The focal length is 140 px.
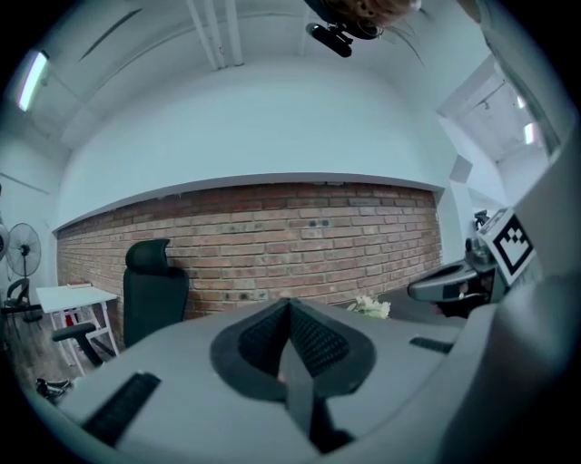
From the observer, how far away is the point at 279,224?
703 millimetres

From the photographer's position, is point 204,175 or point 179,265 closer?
point 204,175

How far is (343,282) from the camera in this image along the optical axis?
0.69 metres

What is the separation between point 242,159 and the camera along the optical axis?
1.943 feet

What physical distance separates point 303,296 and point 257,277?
0.832ft

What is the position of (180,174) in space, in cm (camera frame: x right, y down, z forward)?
(-57.1, -29.9, 56.4)

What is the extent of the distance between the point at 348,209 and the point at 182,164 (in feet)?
3.12

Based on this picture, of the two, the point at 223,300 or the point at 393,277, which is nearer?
the point at 223,300

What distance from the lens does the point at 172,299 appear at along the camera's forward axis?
1.432 ft

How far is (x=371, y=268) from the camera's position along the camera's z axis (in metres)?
0.71

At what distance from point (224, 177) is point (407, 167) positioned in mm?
1064

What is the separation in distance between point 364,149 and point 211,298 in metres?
1.16

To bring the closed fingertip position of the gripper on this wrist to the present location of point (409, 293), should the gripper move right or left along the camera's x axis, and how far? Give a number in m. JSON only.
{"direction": "right", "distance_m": 0.165}

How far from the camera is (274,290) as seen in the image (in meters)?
0.65

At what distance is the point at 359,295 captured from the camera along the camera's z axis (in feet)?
2.23

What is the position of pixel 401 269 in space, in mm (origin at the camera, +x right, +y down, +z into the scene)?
(710, 241, 721)

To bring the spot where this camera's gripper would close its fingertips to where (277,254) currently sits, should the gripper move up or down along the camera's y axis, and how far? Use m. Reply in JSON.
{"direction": "down", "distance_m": 0.058}

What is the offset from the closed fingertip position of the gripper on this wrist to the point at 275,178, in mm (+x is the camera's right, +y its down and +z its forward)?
(-82, -317, 527)

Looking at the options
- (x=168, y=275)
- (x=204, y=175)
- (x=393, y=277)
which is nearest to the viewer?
(x=168, y=275)

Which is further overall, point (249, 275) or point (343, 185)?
point (343, 185)

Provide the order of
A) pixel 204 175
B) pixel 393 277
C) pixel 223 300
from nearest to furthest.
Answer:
pixel 204 175 → pixel 223 300 → pixel 393 277

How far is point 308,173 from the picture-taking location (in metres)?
0.62

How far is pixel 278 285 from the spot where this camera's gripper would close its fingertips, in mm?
592

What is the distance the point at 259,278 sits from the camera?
2.149 ft

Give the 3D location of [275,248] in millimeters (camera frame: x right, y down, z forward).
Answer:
(-77, 85, 684)

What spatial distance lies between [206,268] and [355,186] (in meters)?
0.97

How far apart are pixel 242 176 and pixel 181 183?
0.33m
